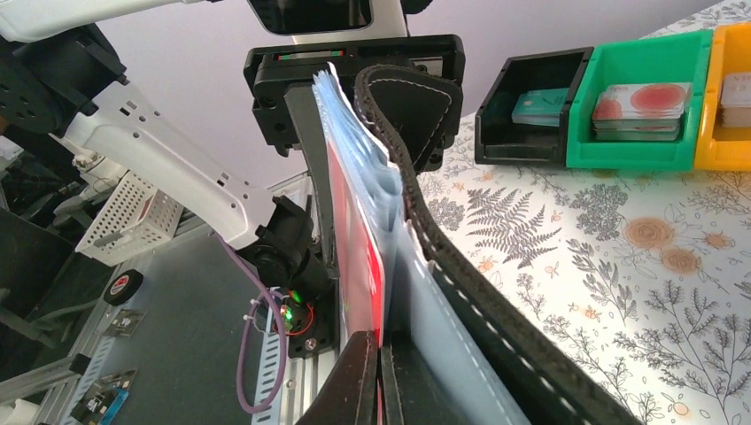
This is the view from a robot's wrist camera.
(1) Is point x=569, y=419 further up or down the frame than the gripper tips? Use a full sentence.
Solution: In the frame, point x=569, y=419 appears further down.
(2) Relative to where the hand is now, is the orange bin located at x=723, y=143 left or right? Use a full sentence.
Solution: Compared with the jaws, the orange bin located at x=723, y=143 is off to the right.
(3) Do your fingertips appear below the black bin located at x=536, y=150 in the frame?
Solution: Yes.
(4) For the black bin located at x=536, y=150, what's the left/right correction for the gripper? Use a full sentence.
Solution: The left/right gap between the gripper fingers and the black bin located at x=536, y=150 measures 18.9 centimeters to the right.
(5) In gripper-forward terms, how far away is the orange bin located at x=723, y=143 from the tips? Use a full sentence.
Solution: The fingertips would come level with the orange bin located at x=723, y=143 after a forward move of 30.2 centimeters.
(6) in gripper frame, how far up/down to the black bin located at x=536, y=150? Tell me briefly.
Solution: Go 5.9 centimeters down.
